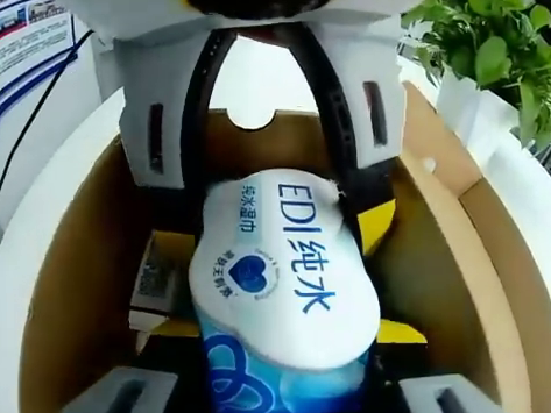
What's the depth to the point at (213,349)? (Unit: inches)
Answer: roughly 3.0in
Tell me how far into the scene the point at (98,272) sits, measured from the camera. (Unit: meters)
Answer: roughly 0.091m
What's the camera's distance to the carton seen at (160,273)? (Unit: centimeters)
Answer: roughly 12.4cm
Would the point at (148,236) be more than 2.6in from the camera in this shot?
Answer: yes
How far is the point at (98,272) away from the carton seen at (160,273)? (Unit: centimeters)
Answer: roughly 3.9cm
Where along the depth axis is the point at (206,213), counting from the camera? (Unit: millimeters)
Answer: roughly 115mm
